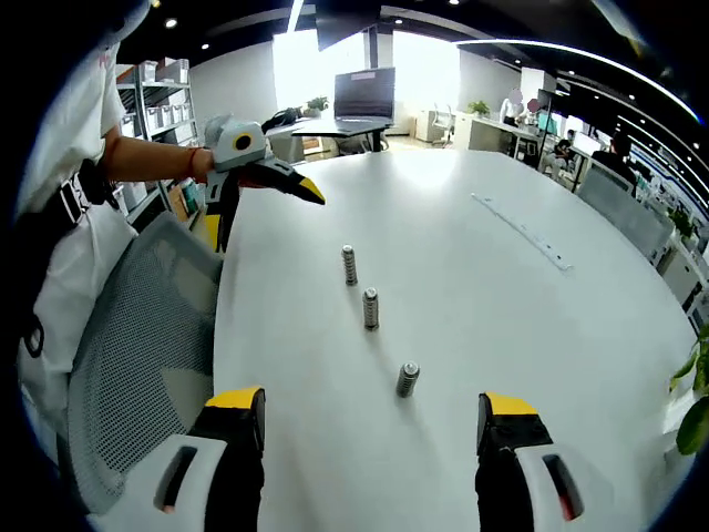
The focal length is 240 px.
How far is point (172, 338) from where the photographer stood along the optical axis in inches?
8.62

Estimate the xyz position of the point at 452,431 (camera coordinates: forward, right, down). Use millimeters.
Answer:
(178, 81, 141)

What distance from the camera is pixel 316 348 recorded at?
0.819ft

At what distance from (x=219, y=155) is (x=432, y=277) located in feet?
1.09

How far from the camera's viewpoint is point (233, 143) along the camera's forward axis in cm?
22.1

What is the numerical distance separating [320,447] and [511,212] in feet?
1.90

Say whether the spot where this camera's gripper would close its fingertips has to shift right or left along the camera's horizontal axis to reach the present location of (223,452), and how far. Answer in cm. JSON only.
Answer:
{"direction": "left", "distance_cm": 6.7}

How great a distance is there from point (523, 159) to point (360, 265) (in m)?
4.51

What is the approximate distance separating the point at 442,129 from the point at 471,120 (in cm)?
83.9

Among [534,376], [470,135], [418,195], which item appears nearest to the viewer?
[534,376]

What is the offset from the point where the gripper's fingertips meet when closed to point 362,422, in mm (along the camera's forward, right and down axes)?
(66, -7, 70)

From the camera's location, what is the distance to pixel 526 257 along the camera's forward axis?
0.35 metres

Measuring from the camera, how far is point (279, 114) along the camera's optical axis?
6.745 ft

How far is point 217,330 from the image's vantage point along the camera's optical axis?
26.4 cm

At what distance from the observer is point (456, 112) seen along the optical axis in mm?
3135

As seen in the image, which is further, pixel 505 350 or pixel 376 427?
pixel 505 350

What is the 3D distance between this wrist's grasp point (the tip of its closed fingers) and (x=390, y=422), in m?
0.10

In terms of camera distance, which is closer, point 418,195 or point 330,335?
point 330,335

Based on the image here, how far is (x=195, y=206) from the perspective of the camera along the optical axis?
1794mm

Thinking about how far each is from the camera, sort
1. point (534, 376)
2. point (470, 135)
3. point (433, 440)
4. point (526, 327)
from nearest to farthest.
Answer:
1. point (433, 440)
2. point (534, 376)
3. point (526, 327)
4. point (470, 135)

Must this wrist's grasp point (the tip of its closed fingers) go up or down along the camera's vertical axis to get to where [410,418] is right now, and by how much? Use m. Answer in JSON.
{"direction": "down", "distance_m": 0.067}

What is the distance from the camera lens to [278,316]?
28.1cm

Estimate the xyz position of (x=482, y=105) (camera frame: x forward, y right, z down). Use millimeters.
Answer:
(2966, 2111, -3207)

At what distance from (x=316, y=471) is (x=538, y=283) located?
39.5 cm

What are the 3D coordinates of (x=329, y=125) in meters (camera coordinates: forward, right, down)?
(0.806, -0.151, -0.648)

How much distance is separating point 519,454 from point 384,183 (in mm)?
590

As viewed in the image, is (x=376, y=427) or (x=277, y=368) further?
(x=277, y=368)
